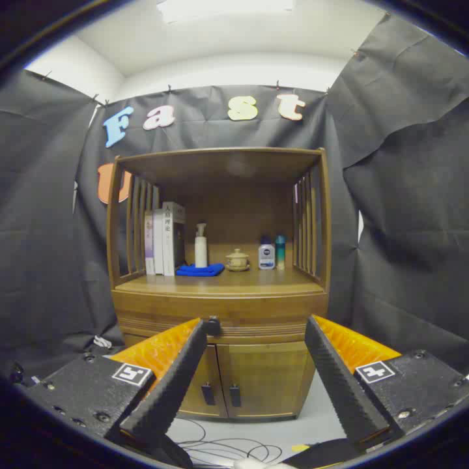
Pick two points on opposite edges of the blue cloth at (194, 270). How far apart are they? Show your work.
Actual size ≈ 16.4 cm
Edges: (176, 272), (223, 269)
Size in the image = √((223 − 176)² + (272 − 269)²) = 47 px
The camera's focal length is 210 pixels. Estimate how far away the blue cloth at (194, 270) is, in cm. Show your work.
Depth = focal length × actual size ÷ size in the image = 210 × 16.4 ÷ 47 = 73.3 cm
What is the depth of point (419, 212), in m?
0.587
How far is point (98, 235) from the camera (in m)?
1.044
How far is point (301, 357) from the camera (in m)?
0.479
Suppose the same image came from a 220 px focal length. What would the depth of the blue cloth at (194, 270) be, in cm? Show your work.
Depth = focal length × actual size ÷ size in the image = 220 × 16.4 ÷ 47 = 76.8 cm
